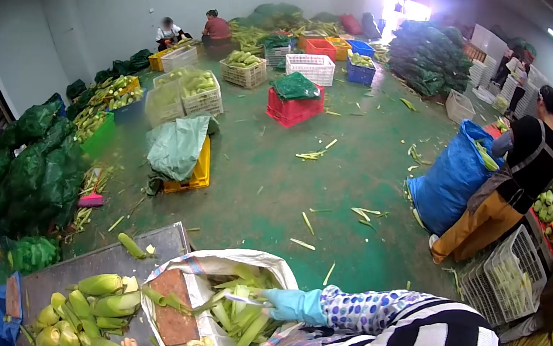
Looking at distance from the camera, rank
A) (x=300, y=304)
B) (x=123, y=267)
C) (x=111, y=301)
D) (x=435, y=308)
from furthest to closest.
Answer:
(x=123, y=267), (x=111, y=301), (x=300, y=304), (x=435, y=308)

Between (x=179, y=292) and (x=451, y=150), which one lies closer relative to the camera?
(x=179, y=292)

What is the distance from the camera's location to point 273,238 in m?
1.55

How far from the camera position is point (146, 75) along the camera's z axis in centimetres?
453.8

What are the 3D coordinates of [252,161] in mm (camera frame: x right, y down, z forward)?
(-218, -110, 2077)

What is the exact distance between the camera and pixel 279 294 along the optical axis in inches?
19.31

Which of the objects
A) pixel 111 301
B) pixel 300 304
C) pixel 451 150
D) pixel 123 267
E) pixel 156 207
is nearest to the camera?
pixel 300 304

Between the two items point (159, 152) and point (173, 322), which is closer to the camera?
point (173, 322)

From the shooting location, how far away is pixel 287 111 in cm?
229.6

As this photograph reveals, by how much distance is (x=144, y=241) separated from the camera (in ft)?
2.34

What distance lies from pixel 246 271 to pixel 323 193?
3.827ft

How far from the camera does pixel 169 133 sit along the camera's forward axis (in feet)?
6.03

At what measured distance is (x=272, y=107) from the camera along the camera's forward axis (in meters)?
2.46

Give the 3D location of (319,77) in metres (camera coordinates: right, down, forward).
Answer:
(0.650, -1.434, 3.139)

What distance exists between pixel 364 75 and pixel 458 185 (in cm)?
262.4

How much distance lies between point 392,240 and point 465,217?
621 mm

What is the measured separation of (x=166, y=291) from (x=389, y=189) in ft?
6.25

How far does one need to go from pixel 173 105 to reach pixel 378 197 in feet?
7.88

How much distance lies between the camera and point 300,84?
2420 millimetres

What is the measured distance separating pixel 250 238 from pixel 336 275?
65.7 centimetres

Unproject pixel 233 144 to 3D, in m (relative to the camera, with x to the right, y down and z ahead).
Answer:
(-0.429, -0.284, 2.249)

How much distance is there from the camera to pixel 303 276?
1.43 meters

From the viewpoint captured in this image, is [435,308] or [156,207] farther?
[156,207]
